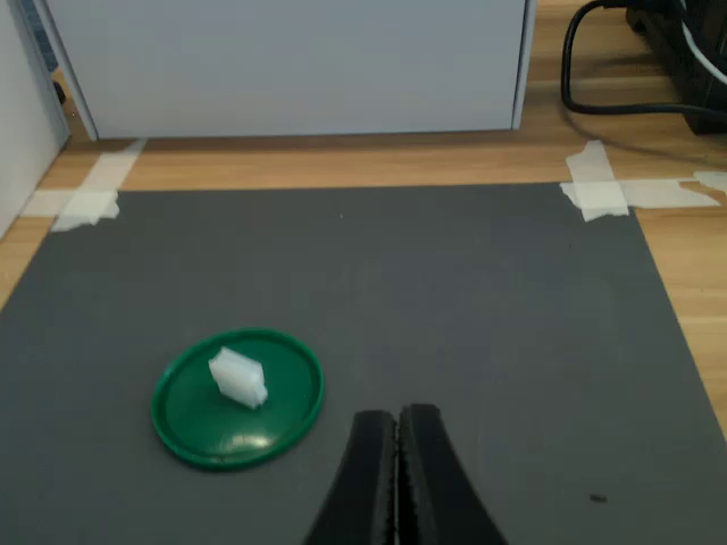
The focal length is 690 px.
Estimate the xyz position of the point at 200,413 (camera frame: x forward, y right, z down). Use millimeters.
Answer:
(357, -84, 73)

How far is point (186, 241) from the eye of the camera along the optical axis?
1.535 ft

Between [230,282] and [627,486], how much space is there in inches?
9.95

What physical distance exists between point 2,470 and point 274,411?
5.26 inches

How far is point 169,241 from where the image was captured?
46.9 centimetres

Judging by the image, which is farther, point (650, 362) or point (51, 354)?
point (51, 354)

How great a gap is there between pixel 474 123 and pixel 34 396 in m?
0.366

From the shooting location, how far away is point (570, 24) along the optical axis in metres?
0.578

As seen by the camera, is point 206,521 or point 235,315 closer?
point 206,521

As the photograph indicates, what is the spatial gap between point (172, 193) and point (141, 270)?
0.280 feet

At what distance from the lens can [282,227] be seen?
0.473m

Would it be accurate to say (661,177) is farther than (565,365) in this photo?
Yes

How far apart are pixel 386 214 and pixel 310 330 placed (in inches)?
4.62

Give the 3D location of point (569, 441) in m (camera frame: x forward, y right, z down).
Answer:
(0.336, 0.099, 0.081)

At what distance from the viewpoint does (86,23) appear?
50.1cm

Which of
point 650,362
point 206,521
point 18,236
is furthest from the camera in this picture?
point 18,236

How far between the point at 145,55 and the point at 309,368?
0.952 feet

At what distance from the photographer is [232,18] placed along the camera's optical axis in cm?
49.5

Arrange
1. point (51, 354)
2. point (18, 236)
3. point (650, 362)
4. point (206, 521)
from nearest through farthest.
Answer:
point (206, 521)
point (650, 362)
point (51, 354)
point (18, 236)

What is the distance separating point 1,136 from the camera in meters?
0.480

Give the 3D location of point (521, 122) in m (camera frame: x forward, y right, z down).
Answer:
(0.558, 0.127, -0.121)

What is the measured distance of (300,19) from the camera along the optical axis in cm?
49.4

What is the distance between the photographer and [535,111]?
0.570m
